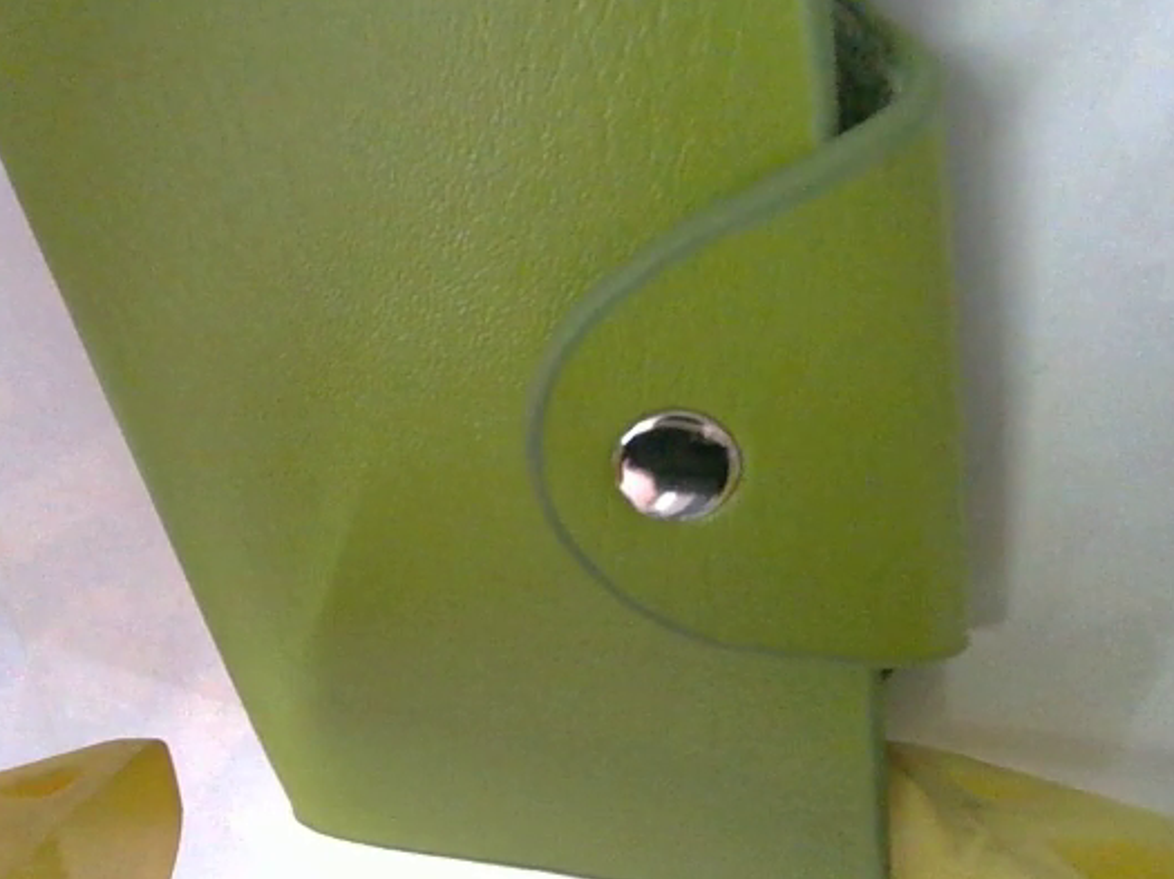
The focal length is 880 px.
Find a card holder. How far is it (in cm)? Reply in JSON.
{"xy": [419, 334], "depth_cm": 7.4}
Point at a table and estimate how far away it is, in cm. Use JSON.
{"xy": [1092, 267], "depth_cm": 7.0}
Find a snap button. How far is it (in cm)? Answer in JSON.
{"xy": [680, 466], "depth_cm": 7.0}
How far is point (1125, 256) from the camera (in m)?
0.069
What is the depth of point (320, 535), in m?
0.087
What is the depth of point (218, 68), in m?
0.069
